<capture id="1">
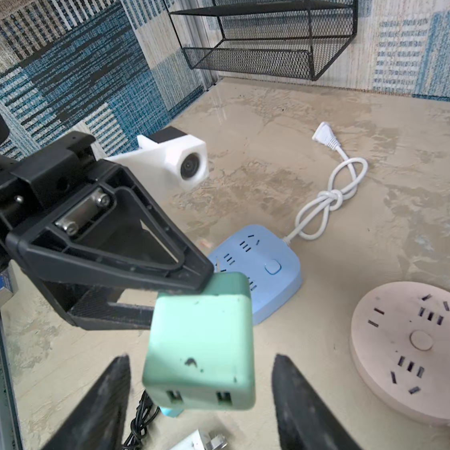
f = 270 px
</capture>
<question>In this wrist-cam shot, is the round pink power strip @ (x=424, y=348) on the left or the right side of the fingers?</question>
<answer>Right.</answer>
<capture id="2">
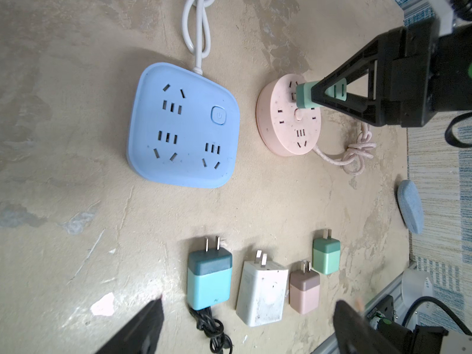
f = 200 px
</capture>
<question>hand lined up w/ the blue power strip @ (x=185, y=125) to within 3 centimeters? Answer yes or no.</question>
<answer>No.</answer>
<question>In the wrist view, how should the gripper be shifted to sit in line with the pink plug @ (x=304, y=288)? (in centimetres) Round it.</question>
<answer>8 centimeters right; 18 centimeters down.</answer>
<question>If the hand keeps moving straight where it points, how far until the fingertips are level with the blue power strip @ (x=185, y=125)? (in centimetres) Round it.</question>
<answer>Roughly 10 centimeters.</answer>
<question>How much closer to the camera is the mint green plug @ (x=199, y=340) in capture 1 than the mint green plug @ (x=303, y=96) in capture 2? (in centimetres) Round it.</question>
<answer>15 centimeters.</answer>
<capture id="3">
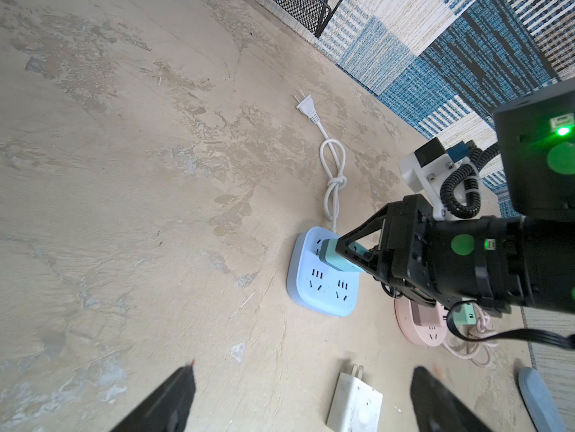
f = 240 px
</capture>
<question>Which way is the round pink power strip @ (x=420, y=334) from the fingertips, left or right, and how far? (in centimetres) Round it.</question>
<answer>19 centimeters right.</answer>
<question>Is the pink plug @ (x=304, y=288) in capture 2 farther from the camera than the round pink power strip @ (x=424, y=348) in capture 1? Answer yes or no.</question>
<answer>Yes.</answer>
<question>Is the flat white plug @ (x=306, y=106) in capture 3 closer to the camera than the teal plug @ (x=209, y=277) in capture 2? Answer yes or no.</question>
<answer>No.</answer>
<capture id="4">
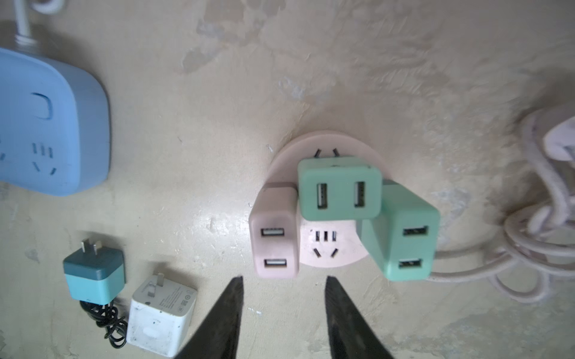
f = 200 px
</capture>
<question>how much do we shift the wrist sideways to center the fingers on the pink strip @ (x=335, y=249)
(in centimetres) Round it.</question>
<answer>4 centimeters right.</answer>
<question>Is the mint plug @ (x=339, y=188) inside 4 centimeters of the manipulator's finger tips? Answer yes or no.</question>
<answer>No.</answer>
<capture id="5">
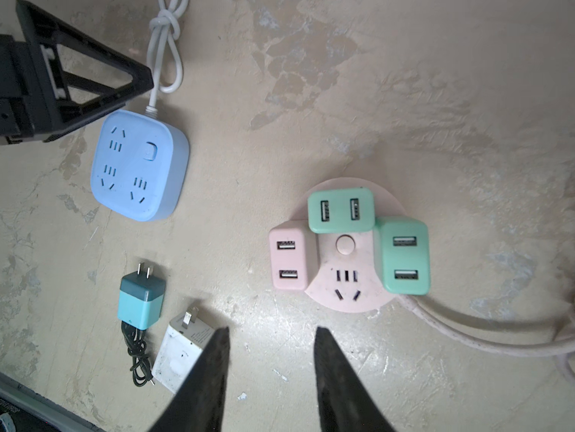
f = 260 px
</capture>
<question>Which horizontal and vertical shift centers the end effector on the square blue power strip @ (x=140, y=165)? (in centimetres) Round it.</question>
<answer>14 centimeters left; 0 centimeters up.</answer>
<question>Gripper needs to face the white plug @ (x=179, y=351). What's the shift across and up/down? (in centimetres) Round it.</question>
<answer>9 centimeters left; 15 centimeters down.</answer>
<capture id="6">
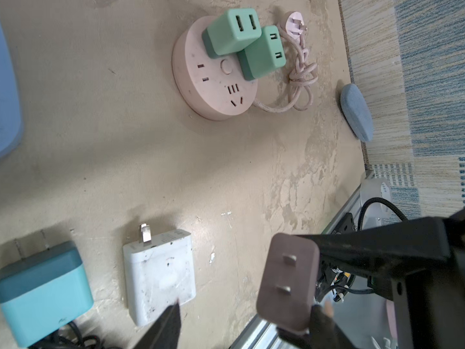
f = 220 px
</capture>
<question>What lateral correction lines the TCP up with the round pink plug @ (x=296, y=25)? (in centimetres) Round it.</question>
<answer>8 centimeters right.</answer>
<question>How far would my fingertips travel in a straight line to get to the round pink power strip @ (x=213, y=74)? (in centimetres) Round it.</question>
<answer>Roughly 20 centimeters.</answer>
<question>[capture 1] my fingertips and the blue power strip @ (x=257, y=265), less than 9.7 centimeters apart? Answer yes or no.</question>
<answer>No.</answer>
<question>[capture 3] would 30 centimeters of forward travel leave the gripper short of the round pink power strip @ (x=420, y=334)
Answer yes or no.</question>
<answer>No.</answer>
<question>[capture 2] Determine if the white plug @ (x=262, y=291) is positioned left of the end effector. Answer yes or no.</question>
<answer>No.</answer>
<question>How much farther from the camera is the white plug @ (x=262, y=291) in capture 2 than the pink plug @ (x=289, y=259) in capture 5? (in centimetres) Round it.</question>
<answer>6 centimeters.</answer>
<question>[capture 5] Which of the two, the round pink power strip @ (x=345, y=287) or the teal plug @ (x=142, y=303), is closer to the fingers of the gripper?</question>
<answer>The round pink power strip.</answer>
